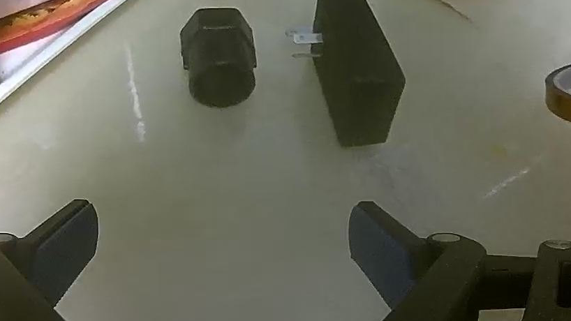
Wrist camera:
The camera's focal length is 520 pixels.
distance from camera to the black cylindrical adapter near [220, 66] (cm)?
Roughly 28.8 cm
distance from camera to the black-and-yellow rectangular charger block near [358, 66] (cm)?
Roughly 26.4 cm
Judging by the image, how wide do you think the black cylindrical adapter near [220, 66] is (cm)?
Roughly 4.2 cm
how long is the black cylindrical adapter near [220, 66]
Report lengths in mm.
Roughly 60 mm
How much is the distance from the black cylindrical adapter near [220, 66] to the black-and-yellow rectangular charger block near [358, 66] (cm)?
Roughly 7.6 cm
